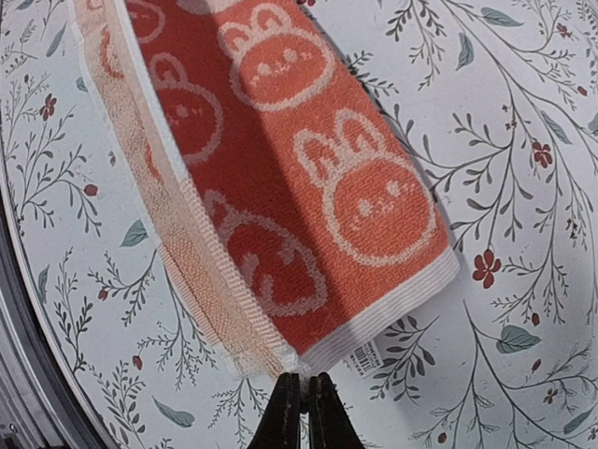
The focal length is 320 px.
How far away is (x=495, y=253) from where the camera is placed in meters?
0.14

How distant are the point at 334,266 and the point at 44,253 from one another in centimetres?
18.3

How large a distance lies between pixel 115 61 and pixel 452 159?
0.651ft

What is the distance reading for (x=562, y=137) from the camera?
5.57 inches

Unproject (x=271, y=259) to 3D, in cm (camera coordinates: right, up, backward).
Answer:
(-1.3, -1.6, -13.7)

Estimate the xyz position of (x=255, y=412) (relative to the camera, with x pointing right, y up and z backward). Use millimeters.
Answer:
(-24, -102, -151)

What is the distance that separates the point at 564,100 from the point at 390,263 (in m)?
0.16

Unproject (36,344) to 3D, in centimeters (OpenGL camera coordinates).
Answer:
(-19.8, -9.2, -17.0)

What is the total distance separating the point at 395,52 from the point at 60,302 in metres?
0.25

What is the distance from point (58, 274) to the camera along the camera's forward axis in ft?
0.52

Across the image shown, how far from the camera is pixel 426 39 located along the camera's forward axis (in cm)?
14.7

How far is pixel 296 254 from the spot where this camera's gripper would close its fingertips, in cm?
6.0

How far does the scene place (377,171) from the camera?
5.47 inches

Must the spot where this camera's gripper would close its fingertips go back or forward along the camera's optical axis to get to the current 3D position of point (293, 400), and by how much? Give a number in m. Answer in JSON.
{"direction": "back", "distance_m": 0.017}

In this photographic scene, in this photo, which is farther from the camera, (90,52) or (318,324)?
(90,52)

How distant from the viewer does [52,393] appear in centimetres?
16.4

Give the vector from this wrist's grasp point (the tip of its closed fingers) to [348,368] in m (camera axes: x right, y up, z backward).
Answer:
(0.023, -0.021, -0.055)

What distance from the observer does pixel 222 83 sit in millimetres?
144

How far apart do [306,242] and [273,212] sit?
0.065 ft

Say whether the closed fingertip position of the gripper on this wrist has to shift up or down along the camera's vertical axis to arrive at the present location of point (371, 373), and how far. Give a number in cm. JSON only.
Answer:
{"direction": "down", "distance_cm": 2.5}

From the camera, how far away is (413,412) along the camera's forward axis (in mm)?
145

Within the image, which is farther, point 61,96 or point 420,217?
point 61,96

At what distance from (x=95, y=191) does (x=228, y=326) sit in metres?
0.11

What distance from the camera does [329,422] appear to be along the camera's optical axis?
6.5 cm

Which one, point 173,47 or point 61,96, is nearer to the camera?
point 173,47
